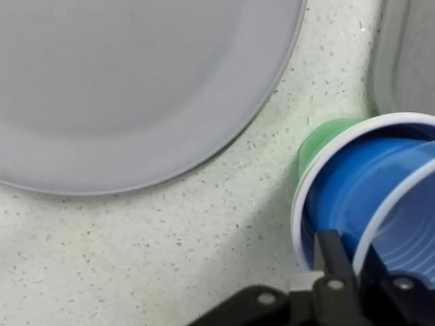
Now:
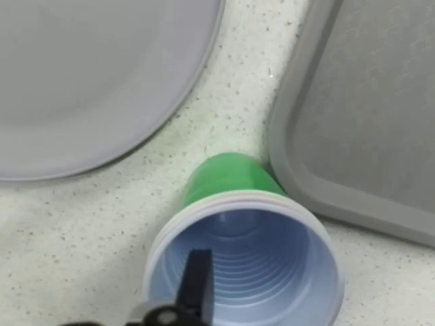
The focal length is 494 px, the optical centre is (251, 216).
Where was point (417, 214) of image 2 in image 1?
out of view
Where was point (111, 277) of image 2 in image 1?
[231, 275]
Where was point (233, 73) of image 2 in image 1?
[325, 34]
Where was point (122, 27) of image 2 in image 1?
[210, 10]
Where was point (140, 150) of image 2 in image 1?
[243, 135]
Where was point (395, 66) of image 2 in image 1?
out of view
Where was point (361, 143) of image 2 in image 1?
out of view
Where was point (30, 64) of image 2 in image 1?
[126, 67]
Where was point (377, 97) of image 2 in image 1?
out of view
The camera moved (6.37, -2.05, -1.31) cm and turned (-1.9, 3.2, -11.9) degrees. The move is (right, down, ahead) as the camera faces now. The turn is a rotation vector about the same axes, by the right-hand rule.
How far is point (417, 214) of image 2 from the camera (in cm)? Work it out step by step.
Match in image 1: out of view, so can't triangulate
Depth by eye ≈ 36.9 cm
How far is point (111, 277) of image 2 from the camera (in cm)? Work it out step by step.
Match in image 1: (231, 275)
Lens distortion: small
Without the rotation = (231, 275) rotated by (1.9, -3.2, 11.9) degrees = (193, 251)
Disparity in x = 193 − 111 = 82 px
Pixels from centre = 193 − 251 = -58 px
Depth = (focal length × move right − pixels from centre × move ahead) / disparity = (494 × 6.37 − (-58) × (-1.31)) / 82 = (3146.78 − 75.98) / 82 = 3070.8 / 82 = 37.4 cm
